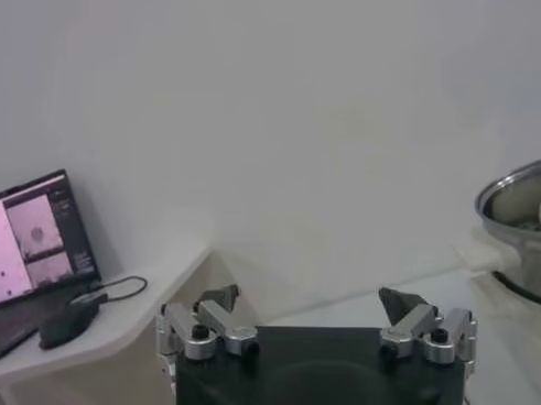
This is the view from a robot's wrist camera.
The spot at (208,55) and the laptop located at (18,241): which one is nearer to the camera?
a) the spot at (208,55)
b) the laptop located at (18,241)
a) the spot at (208,55)

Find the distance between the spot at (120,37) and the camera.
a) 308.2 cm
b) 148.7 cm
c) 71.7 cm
c) 71.7 cm

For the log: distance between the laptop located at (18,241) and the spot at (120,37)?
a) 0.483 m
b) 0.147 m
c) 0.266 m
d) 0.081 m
a) 0.483 m

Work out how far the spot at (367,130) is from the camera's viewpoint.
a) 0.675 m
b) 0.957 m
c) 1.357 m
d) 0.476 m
a) 0.675 m

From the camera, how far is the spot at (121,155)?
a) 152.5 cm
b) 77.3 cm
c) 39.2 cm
b) 77.3 cm

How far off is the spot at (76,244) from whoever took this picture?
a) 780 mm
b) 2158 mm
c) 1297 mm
a) 780 mm

